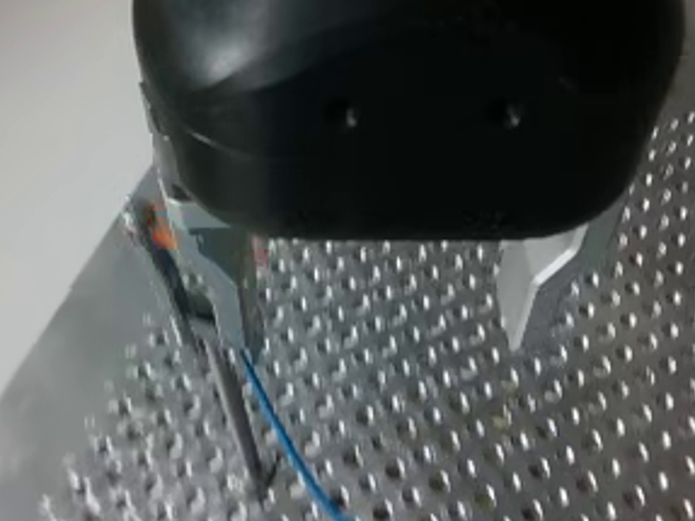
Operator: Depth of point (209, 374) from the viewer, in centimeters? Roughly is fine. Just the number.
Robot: 36
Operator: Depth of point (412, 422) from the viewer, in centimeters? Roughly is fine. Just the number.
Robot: 34
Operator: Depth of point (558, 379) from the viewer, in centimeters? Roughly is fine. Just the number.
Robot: 35
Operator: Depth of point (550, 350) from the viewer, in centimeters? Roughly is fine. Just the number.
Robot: 36
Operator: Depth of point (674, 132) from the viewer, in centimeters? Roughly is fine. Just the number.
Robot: 45
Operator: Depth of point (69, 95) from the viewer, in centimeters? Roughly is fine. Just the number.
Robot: 50
